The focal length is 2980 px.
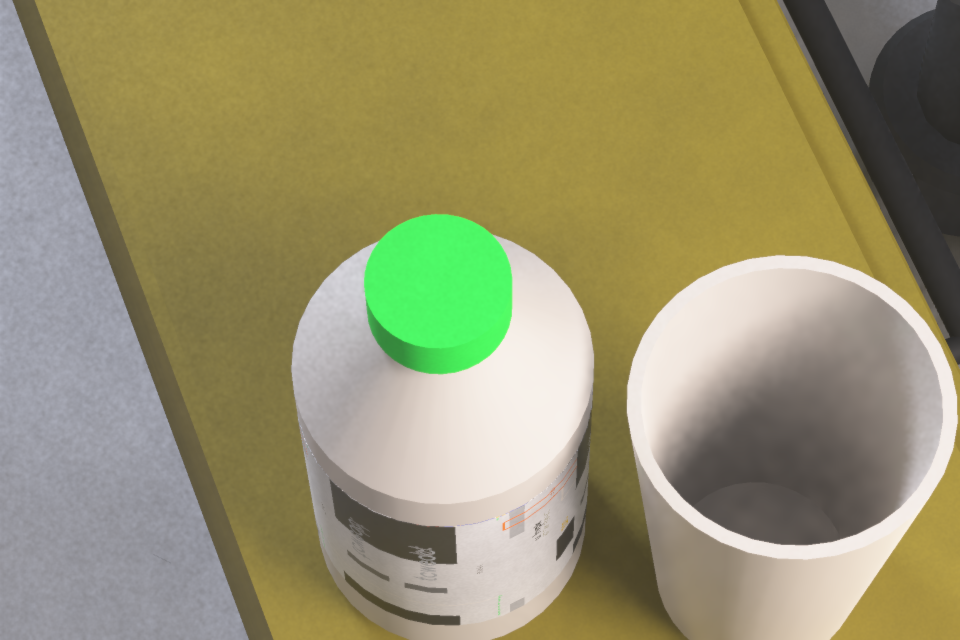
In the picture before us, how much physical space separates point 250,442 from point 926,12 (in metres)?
0.308

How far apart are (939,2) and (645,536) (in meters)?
0.227

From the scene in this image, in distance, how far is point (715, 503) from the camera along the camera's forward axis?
2.363ft

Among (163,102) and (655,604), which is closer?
(655,604)

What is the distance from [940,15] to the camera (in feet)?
2.850

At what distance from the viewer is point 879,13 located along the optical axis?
96.9 centimetres

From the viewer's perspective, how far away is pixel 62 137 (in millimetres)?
954

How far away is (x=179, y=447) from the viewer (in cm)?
89.3

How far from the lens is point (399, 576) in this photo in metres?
0.671

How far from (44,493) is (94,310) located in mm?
62

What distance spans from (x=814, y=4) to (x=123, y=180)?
22.5 centimetres

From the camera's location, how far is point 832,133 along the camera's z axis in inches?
30.51

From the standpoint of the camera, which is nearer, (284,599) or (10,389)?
(284,599)

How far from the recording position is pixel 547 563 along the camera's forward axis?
685 millimetres

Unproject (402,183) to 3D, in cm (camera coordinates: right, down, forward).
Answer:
(-2.0, -3.5, 76.2)

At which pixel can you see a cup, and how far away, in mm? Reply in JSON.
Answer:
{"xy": [783, 443], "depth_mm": 704}

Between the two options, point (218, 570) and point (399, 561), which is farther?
point (218, 570)

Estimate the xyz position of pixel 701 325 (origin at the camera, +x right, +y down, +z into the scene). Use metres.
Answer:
(0.048, 0.001, 0.647)
